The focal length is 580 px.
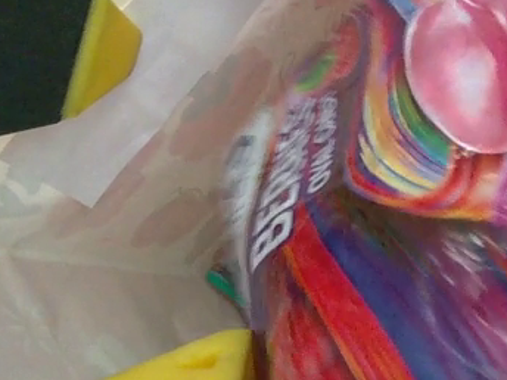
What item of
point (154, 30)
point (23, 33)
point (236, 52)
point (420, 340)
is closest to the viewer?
point (420, 340)

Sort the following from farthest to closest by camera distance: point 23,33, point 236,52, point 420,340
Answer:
point 236,52, point 23,33, point 420,340

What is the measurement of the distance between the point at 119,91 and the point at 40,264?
0.224 ft

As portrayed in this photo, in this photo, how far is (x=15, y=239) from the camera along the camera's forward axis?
0.20m

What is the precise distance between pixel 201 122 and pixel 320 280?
0.544 feet

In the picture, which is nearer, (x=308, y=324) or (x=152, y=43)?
(x=308, y=324)

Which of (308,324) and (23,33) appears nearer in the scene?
(308,324)

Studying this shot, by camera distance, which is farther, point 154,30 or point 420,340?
point 154,30

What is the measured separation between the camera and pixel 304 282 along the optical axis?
0.08 metres

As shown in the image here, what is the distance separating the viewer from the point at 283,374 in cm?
7.7

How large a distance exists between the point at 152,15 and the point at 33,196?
0.07 metres

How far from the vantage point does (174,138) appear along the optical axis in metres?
0.23

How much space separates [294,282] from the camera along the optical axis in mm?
81

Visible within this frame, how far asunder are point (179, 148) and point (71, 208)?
48 millimetres

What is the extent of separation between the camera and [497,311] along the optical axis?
2.55 inches

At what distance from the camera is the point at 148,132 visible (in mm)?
218

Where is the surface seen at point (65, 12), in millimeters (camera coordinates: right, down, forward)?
(-46, -44, 142)

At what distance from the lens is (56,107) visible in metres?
0.15

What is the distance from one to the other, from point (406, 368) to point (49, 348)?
14.7 cm

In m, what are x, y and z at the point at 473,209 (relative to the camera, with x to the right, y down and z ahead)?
(0.028, 0.002, 0.072)

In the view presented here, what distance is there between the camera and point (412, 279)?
2.83 inches

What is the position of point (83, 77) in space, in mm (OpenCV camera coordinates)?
(-45, -30, 154)
